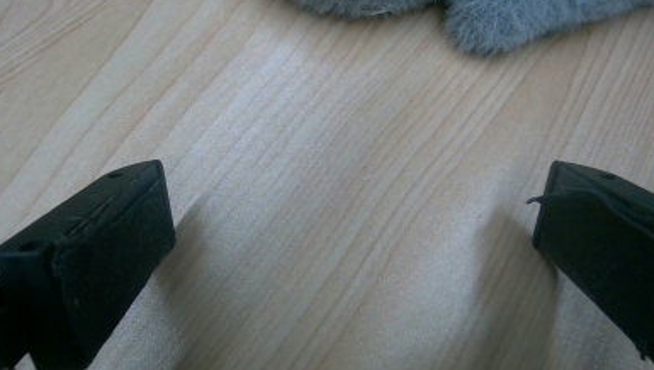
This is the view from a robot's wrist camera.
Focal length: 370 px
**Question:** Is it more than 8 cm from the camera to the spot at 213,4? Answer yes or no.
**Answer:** Yes.

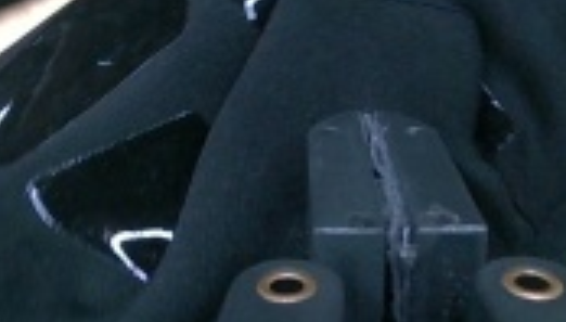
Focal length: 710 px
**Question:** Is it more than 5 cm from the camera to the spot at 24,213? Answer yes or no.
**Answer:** Yes.

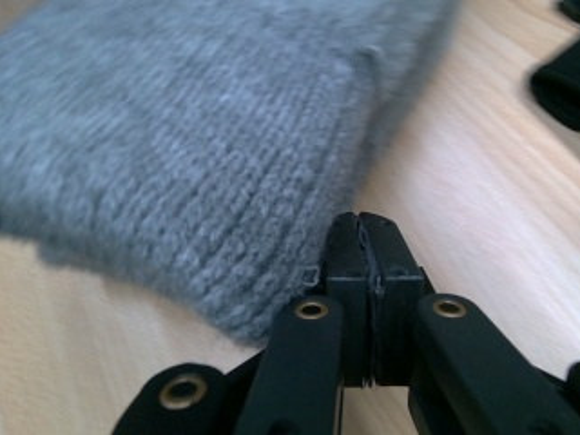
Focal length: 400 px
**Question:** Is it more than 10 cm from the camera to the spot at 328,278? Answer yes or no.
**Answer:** No.

